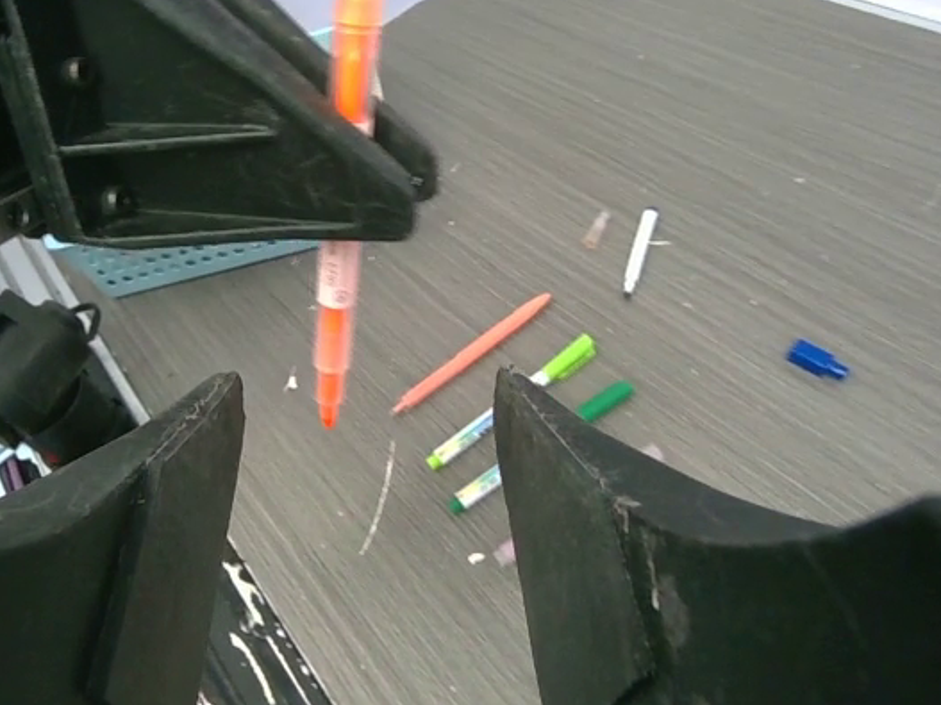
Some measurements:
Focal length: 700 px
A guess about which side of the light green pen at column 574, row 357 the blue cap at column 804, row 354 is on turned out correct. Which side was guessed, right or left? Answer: right
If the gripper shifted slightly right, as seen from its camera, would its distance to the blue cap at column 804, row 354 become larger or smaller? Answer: smaller
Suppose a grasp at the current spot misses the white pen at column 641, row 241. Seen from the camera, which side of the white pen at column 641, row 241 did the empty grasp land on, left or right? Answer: left
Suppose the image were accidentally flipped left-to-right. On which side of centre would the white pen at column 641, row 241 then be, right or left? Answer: left
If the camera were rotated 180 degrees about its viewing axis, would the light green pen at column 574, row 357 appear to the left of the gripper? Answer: yes
